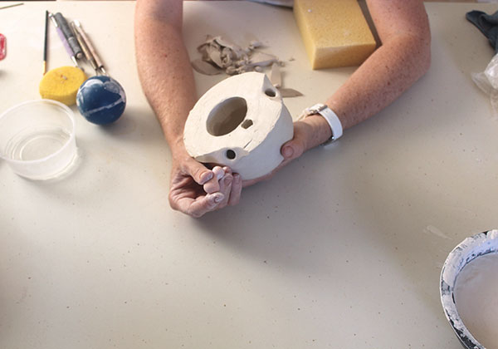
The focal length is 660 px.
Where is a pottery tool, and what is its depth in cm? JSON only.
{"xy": [45, 42], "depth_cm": 113.8}
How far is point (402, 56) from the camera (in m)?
1.060
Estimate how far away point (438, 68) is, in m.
1.132
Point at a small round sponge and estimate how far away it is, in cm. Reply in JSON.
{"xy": [62, 84], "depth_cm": 105.8}
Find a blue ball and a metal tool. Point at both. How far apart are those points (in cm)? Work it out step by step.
Blue ball: pixel (101, 100), depth ≈ 99.5 cm
Metal tool: pixel (90, 47), depth ≈ 112.5 cm
Difference in the image plane ≈ 11.5 cm
Depth difference = 112.5 - 99.5 = 13.0 cm
Distance = sqrt(difference in the image plane^2 + depth difference^2) = sqrt(11.5^2 + 13.0^2) = 17.4 cm
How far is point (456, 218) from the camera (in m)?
0.955
